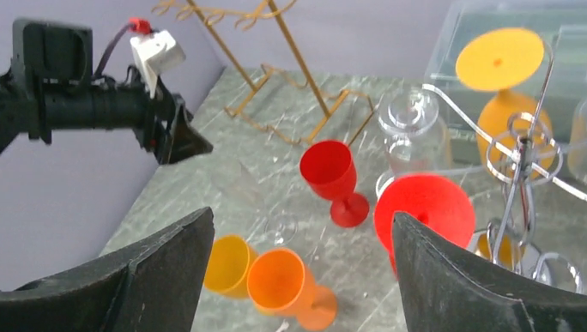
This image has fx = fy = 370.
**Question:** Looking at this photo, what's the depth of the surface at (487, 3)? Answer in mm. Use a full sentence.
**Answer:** In camera coordinates, the surface at (487, 3) has a depth of 564 millimetres.

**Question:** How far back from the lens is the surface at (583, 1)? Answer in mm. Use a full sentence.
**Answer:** Relative to the camera, the surface at (583, 1) sits at a depth of 494 millimetres.

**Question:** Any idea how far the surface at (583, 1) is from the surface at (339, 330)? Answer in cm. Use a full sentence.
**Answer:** In the real scene, the surface at (583, 1) and the surface at (339, 330) are separated by 60.1 centimetres, point to point.

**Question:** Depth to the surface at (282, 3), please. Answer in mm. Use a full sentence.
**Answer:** The distance between the lens and the surface at (282, 3) is 826 millimetres.

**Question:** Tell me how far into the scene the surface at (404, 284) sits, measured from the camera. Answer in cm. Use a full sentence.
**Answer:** The surface at (404, 284) sits 12.3 centimetres from the camera.

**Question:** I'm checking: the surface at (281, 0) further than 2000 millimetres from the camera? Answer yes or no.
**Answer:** No

